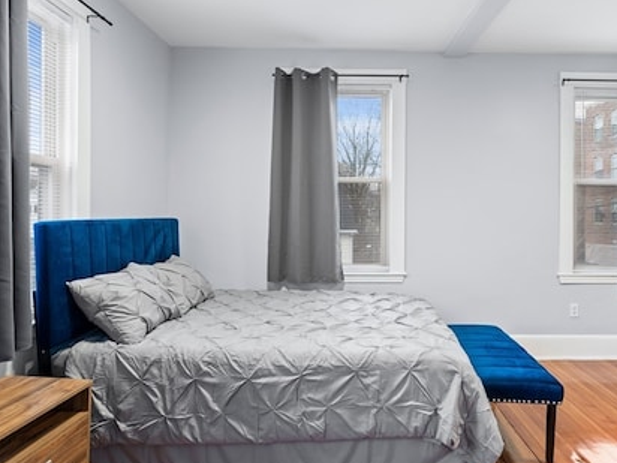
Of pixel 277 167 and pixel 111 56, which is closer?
pixel 111 56

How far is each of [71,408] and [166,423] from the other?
15.1 inches

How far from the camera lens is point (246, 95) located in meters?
3.84

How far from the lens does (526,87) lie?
3691 mm

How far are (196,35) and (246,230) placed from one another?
1560 mm

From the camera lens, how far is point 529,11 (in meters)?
2.92

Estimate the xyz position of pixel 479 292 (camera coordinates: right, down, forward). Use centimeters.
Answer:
(144, 51, 377)

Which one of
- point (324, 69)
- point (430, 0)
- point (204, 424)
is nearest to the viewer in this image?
point (204, 424)

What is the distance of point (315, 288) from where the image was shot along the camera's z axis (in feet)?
12.5

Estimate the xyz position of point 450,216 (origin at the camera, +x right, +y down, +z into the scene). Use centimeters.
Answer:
(119, -13, 377)

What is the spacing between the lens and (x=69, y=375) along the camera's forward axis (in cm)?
217

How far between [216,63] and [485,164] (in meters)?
2.39

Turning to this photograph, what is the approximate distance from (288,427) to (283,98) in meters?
2.53

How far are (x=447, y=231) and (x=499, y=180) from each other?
0.61 m

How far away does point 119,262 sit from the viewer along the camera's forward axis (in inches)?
112

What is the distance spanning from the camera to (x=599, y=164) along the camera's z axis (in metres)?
3.73

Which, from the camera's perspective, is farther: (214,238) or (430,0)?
(214,238)

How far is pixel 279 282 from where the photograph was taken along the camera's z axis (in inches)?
149

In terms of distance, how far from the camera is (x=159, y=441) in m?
2.12

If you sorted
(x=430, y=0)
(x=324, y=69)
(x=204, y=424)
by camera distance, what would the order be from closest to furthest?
(x=204, y=424) → (x=430, y=0) → (x=324, y=69)

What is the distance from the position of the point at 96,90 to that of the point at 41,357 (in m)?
1.53

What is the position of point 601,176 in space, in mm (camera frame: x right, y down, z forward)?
(2499, -474, 3729)

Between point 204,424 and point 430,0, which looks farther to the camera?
point 430,0
